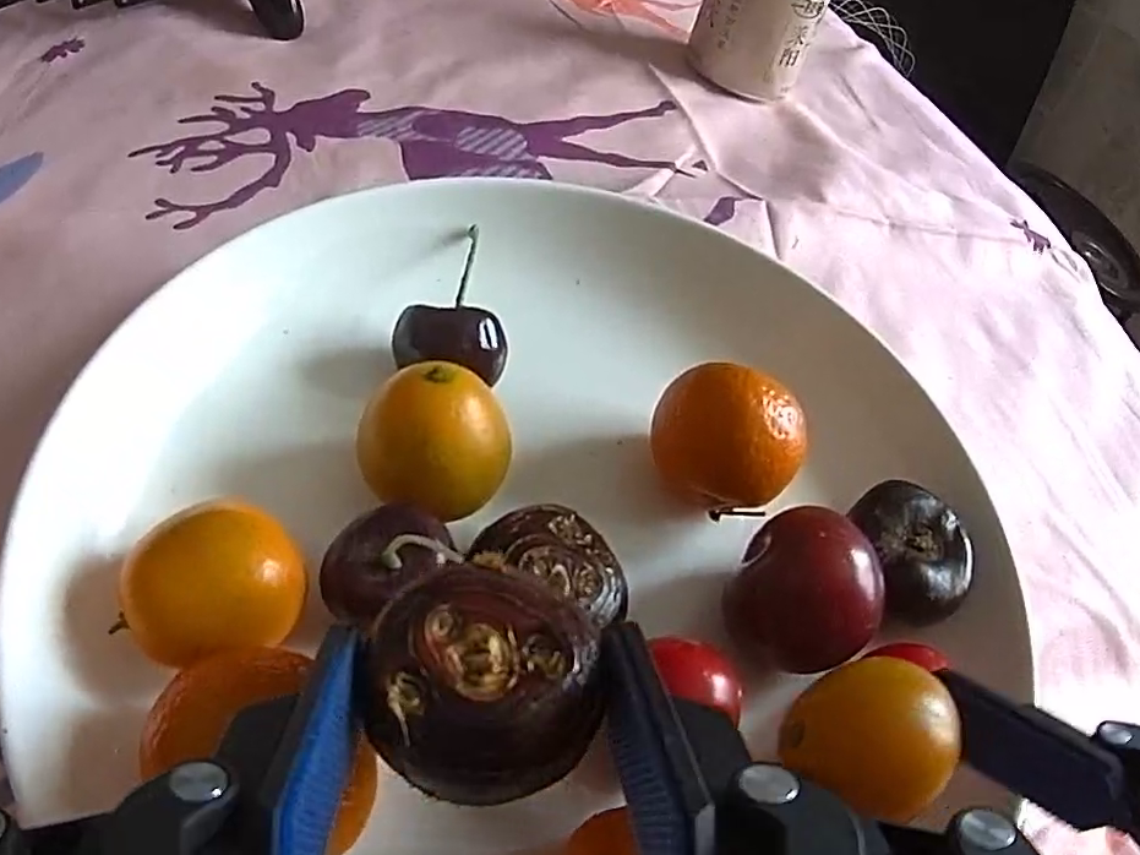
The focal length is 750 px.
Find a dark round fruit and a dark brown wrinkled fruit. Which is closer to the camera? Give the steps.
Dark round fruit: at (387, 548), depth ≈ 15.4 cm
Dark brown wrinkled fruit: at (481, 675), depth ≈ 10.7 cm
Depths: 10.7 < 15.4
Closer: dark brown wrinkled fruit
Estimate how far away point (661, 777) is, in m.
0.08
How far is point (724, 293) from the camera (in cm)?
22.6
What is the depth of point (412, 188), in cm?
21.7
